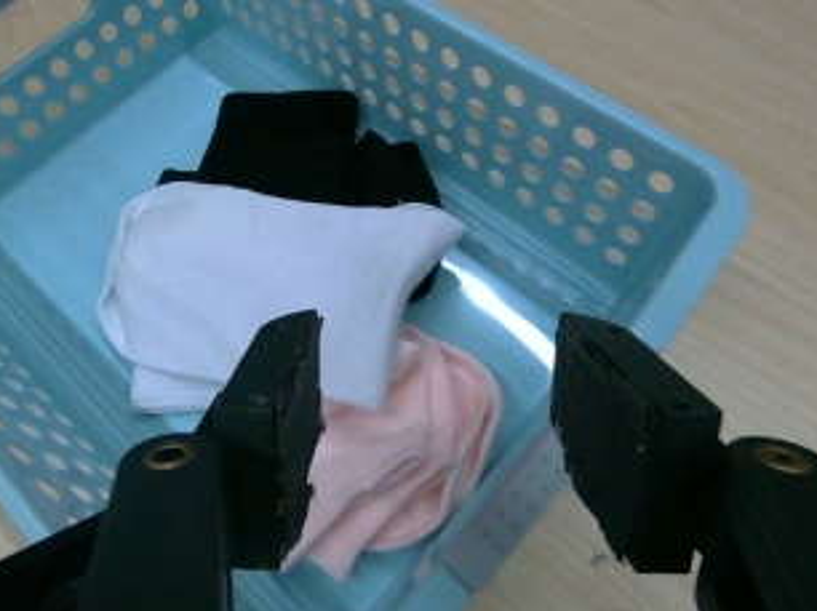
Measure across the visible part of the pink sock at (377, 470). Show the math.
Physical size: about 9.4 cm
Edge pixels: (300, 548), (481, 367)
Apparent size = sqrt((481 - 300)^2 + (548 - 367)^2) = 256 px
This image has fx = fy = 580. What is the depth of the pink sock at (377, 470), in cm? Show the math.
Distance from the camera = focal length * physical size / apparent size = 580 * 9.4 / 256 = 21.3 cm
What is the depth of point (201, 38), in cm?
32.2
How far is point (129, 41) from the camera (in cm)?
29.4
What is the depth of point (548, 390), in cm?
23.3
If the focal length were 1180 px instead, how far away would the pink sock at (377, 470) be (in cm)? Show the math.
Distance from the camera = focal length * physical size / apparent size = 1180 * 9.4 / 256 = 43.3 cm
